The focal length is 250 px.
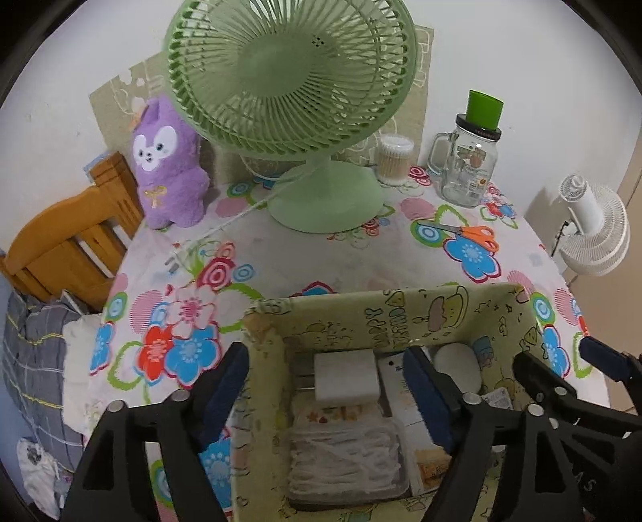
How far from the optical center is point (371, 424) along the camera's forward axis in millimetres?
153

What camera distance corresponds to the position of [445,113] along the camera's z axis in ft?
1.111

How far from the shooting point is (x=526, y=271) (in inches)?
10.36

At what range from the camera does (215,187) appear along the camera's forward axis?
0.406m

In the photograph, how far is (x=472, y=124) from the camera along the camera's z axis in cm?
24.0

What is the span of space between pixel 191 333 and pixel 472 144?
0.431 m

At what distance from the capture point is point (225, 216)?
350 mm

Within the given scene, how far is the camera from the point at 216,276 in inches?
11.13

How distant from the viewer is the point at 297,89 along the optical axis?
14.0cm

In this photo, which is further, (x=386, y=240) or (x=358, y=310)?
(x=386, y=240)

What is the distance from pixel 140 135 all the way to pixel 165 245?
18.5cm

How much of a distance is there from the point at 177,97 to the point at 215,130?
5.5cm

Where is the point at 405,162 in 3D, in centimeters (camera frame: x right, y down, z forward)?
(12.9, -18.7, 34.3)

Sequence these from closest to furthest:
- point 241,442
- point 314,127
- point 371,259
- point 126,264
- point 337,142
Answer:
1. point 241,442
2. point 314,127
3. point 337,142
4. point 371,259
5. point 126,264

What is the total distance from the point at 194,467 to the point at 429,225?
0.352 m

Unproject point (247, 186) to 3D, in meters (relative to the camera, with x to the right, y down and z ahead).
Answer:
(-0.134, -0.165, 0.396)

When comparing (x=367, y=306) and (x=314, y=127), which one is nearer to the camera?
(x=367, y=306)

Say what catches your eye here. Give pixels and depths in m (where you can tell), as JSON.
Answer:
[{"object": "white charger cube", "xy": [347, 380], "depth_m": 0.166}, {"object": "cotton-swab tub", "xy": [395, 159], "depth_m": 0.337}, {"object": "green desk fan", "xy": [289, 80], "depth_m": 0.131}, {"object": "purple plush toy", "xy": [169, 169], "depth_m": 0.274}, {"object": "wooden chair", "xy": [68, 245]}, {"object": "yellow-green cartoon-print fabric box", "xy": [381, 299], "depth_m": 0.142}]
